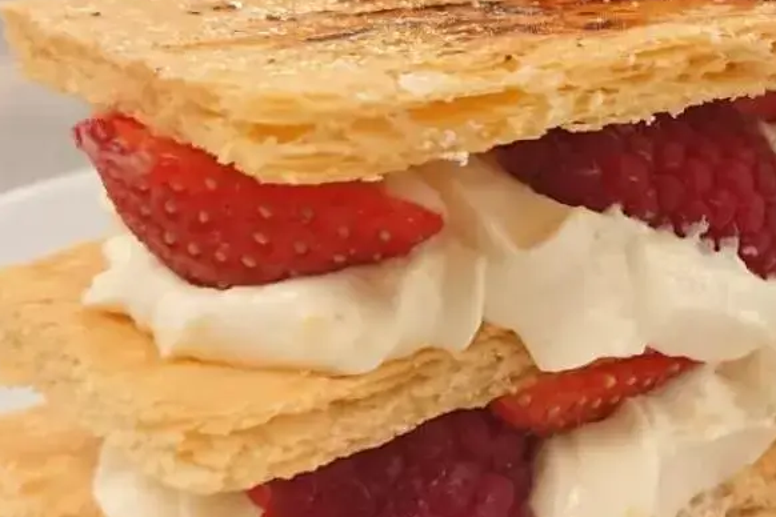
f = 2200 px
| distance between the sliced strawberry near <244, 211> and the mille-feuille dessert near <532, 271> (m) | 0.029 |
